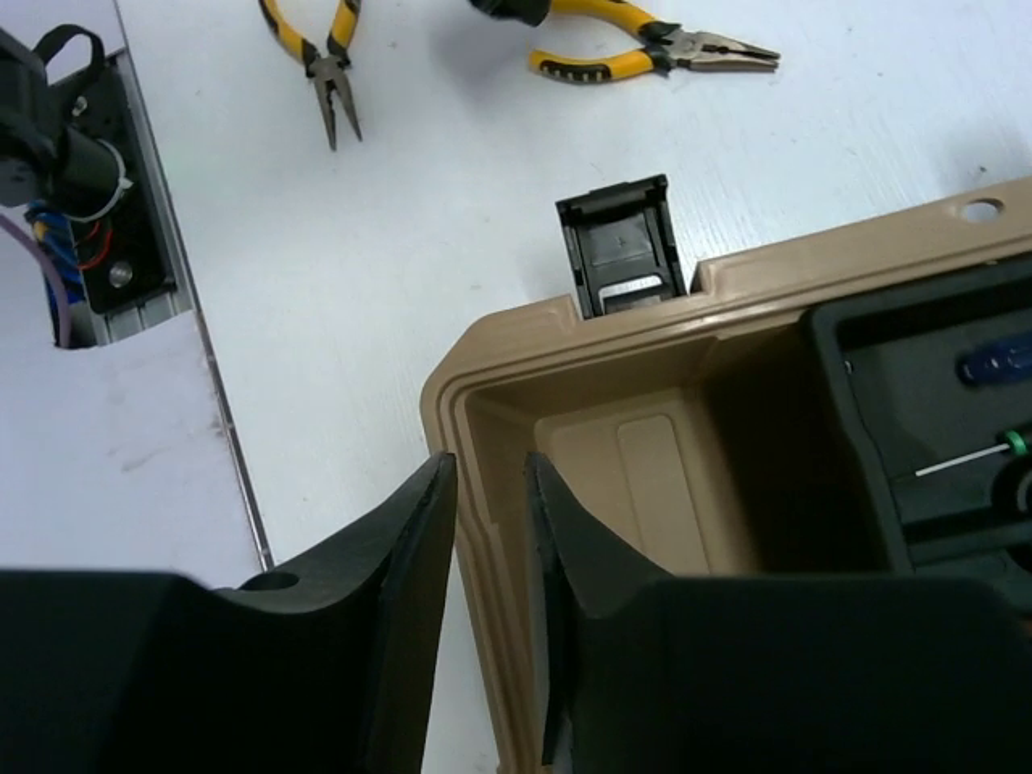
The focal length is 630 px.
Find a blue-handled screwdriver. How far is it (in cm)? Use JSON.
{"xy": [992, 363], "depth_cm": 25.9}
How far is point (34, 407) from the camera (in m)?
0.494
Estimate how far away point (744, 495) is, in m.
0.393
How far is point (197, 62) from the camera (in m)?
0.501
